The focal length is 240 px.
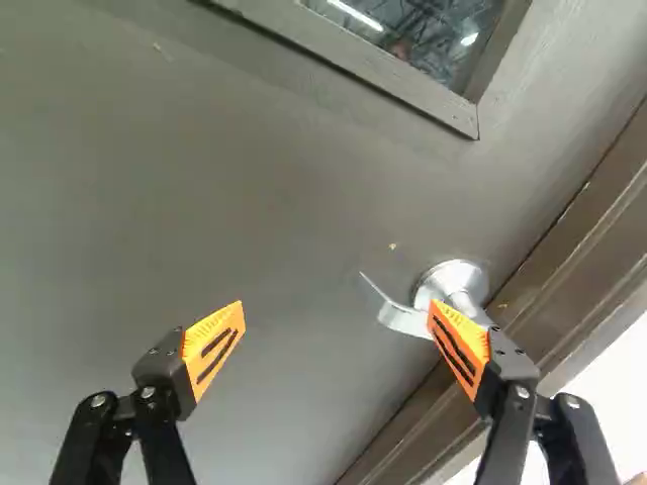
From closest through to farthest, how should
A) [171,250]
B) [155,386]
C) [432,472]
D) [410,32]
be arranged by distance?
[155,386] < [410,32] < [171,250] < [432,472]

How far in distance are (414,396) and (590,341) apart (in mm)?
232

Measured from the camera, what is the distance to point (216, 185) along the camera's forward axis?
0.20 metres

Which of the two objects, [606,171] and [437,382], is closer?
[606,171]

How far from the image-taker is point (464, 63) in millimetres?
181

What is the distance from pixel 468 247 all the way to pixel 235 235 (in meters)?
0.24

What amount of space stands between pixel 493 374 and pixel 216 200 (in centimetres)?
21.6

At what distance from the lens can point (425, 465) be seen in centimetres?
32.6

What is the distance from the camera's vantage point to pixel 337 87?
177 millimetres

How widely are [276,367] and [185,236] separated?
19.0 cm

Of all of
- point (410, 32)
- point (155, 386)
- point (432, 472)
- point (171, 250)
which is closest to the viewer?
point (155, 386)

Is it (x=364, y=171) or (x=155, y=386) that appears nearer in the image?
(x=155, y=386)

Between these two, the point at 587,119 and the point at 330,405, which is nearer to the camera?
the point at 587,119

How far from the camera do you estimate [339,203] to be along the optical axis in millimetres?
217

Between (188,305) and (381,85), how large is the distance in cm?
25.8

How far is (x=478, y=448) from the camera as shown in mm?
285

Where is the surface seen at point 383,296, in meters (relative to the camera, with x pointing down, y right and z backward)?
(0.038, 0.044, -0.208)

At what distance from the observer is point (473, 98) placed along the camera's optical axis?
0.620 feet

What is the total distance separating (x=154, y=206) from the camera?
0.19m

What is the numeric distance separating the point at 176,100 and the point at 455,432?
44.2 centimetres

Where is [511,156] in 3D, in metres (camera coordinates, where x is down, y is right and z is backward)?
(-0.088, 0.162, -0.218)

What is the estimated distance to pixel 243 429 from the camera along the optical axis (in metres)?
0.35

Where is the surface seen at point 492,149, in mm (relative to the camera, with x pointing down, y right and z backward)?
(-92, 142, -214)
